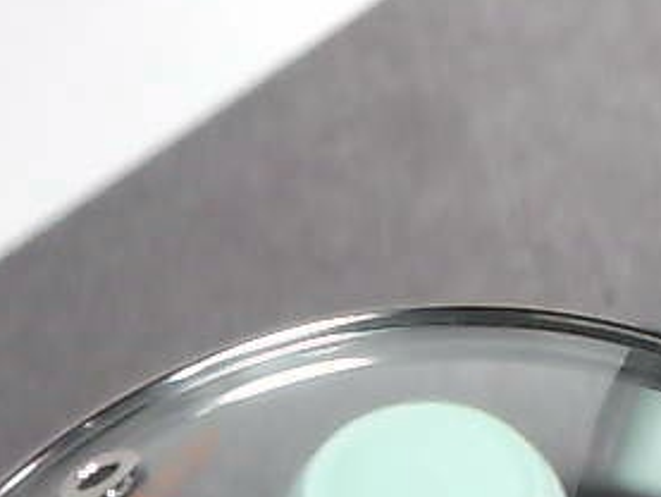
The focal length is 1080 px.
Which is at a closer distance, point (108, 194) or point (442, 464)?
point (442, 464)

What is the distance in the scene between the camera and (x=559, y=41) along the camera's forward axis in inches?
26.77

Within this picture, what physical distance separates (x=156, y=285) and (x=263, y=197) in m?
0.083

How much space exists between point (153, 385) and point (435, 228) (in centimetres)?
35.9

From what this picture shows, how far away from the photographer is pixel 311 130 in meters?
0.632

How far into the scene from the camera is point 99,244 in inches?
22.26

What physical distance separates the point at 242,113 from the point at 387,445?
1.815ft

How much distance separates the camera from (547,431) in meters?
0.183

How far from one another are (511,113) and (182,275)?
214 millimetres

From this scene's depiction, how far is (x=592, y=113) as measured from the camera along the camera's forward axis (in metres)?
0.606

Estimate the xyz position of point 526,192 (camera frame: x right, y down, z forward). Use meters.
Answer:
(0.100, -0.029, 0.552)

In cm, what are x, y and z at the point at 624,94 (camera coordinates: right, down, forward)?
(16.9, -8.9, 61.8)

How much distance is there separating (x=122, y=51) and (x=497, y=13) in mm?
258

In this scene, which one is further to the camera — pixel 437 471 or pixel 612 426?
pixel 612 426

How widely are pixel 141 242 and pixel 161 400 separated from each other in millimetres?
379

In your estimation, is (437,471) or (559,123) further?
(559,123)

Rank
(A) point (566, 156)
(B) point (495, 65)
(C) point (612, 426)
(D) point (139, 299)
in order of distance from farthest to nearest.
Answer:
(B) point (495, 65) > (A) point (566, 156) > (D) point (139, 299) > (C) point (612, 426)

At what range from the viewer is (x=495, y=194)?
1.822 ft

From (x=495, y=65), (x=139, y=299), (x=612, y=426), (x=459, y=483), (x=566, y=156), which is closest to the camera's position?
(x=459, y=483)

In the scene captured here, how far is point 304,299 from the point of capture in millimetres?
508

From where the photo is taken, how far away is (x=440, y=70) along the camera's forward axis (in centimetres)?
66.8

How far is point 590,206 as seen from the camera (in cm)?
53.4

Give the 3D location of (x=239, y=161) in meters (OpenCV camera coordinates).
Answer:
(-0.050, -0.048, 0.615)
